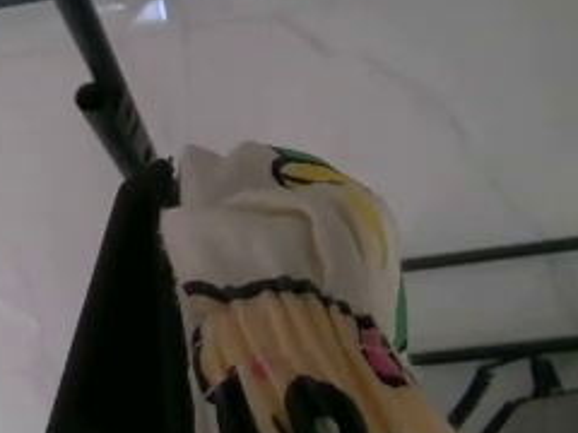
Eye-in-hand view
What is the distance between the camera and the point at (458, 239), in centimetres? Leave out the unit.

126.8

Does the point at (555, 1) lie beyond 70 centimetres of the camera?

yep

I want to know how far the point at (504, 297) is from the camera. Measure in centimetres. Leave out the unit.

123.1

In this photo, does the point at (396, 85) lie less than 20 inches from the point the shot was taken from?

nope

